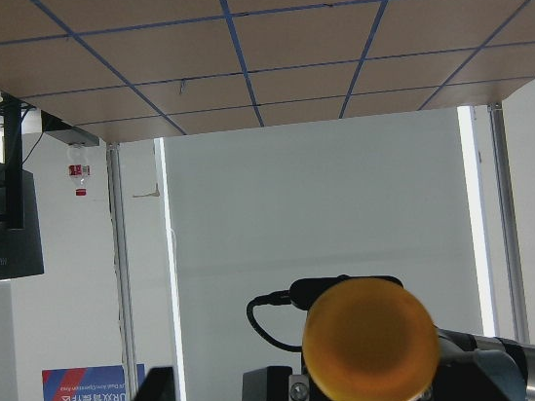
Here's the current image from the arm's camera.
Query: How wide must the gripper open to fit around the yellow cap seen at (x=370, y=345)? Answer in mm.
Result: 38 mm.
